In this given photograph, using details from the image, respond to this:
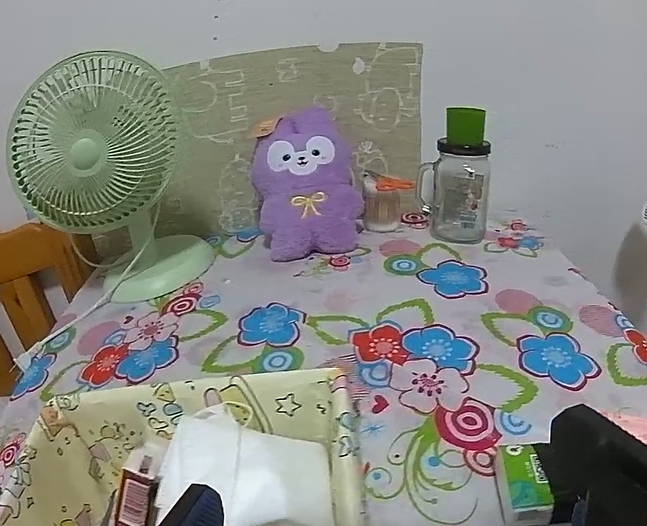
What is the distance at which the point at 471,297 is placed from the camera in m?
0.467

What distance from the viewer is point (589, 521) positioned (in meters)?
0.053

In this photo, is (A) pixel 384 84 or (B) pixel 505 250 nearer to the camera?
(B) pixel 505 250

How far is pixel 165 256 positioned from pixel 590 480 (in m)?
0.614

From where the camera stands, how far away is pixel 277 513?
17.2 cm

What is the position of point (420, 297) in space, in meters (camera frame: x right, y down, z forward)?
(0.106, 0.037, 0.475)

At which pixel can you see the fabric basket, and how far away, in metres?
(351, 509), 0.154 metres

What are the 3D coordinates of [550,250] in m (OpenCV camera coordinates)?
(0.315, -0.029, 0.564)

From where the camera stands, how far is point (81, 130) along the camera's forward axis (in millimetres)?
411

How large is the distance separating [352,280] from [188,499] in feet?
1.423

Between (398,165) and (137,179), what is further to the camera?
(398,165)

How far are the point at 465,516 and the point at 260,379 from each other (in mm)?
155

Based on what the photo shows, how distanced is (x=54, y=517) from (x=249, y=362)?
0.235 m

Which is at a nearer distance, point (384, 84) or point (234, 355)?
point (234, 355)

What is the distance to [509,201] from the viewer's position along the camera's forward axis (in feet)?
2.370

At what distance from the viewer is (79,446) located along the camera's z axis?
0.790ft

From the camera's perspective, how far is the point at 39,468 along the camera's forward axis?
0.202 meters

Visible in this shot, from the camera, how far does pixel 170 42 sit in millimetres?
584
